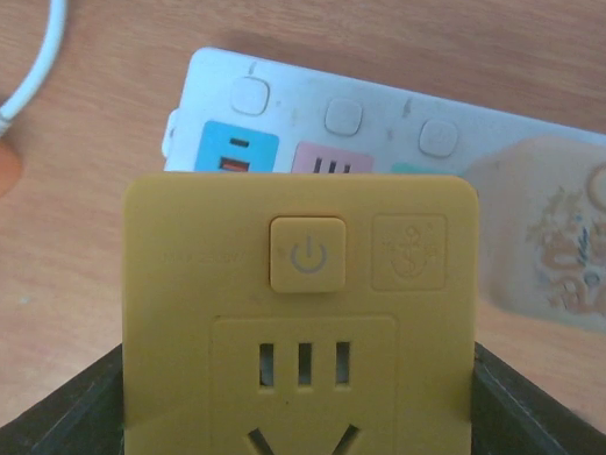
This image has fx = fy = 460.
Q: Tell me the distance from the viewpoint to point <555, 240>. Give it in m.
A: 0.137 metres.
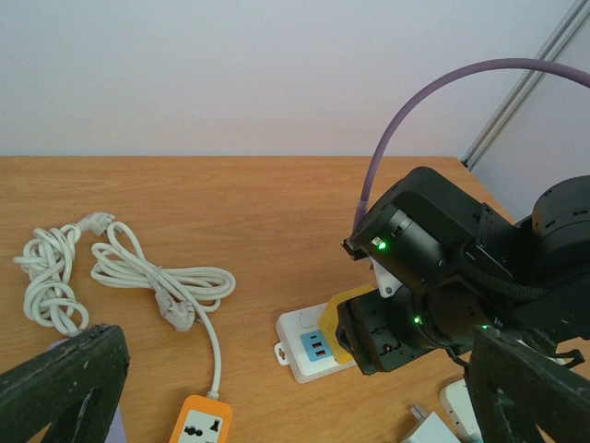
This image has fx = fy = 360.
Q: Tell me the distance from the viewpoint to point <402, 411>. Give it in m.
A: 0.422 metres.
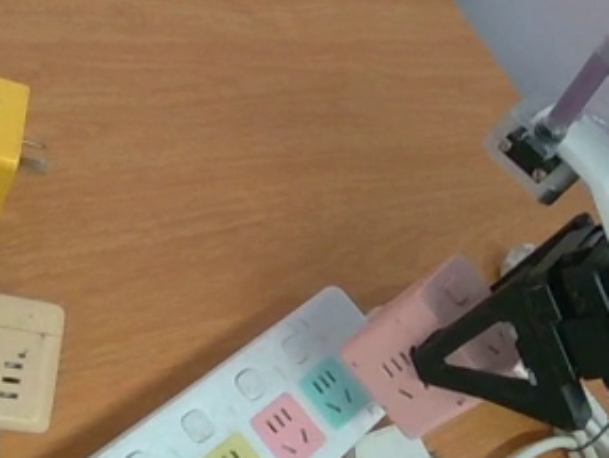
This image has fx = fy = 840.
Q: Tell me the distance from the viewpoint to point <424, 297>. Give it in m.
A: 0.400 metres.
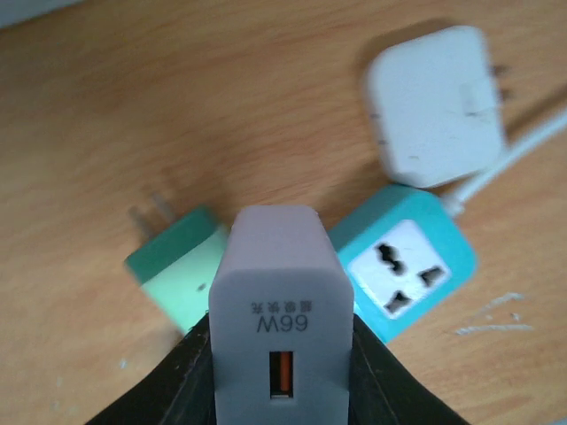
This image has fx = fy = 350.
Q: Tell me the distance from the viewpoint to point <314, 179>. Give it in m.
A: 0.170 metres.
